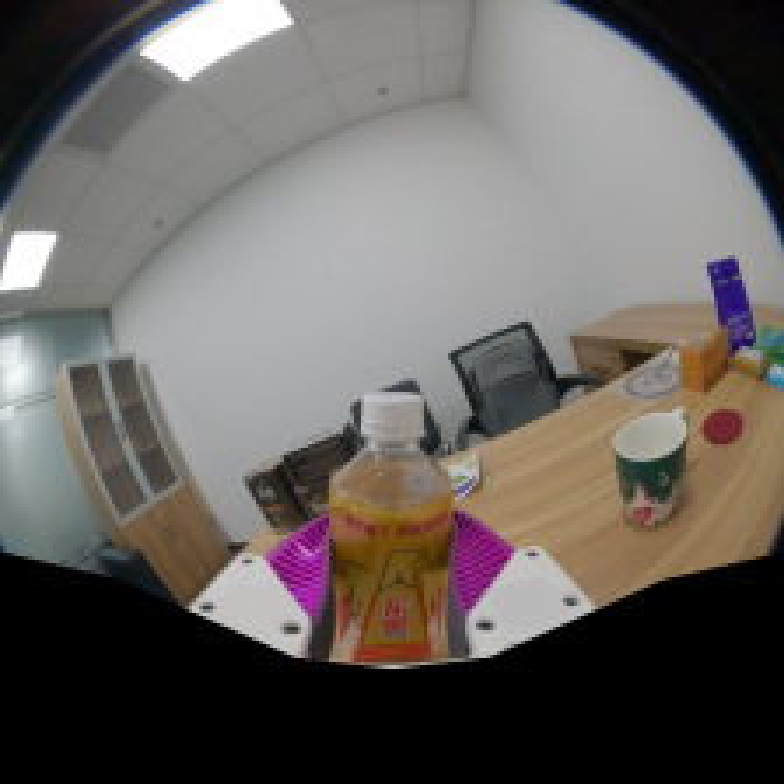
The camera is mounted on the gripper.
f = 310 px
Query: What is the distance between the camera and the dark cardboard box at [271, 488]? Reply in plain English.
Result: The dark cardboard box at [271, 488] is at a depth of 545mm.
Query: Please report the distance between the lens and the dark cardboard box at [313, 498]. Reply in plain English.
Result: The depth at the dark cardboard box at [313, 498] is 525mm.
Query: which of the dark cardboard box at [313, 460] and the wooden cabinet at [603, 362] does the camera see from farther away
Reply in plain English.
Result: As for the dark cardboard box at [313, 460] and the wooden cabinet at [603, 362], the farther away is the wooden cabinet.
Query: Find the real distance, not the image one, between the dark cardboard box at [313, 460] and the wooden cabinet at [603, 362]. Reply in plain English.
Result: Taking depth into account, the dark cardboard box at [313, 460] and the wooden cabinet at [603, 362] are 1131mm apart.
